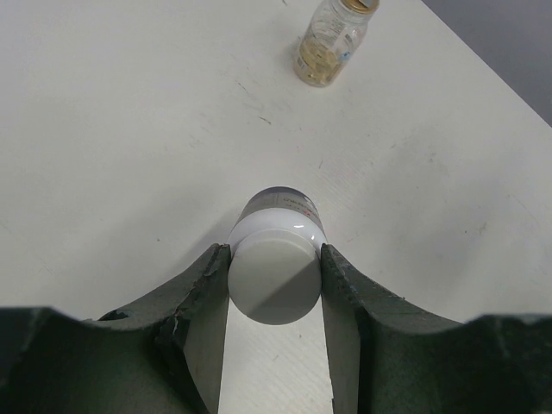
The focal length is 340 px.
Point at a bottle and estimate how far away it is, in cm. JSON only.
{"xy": [338, 26], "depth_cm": 28.3}
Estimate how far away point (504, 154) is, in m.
0.40
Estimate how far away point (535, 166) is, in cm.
41.3
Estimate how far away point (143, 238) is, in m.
0.27
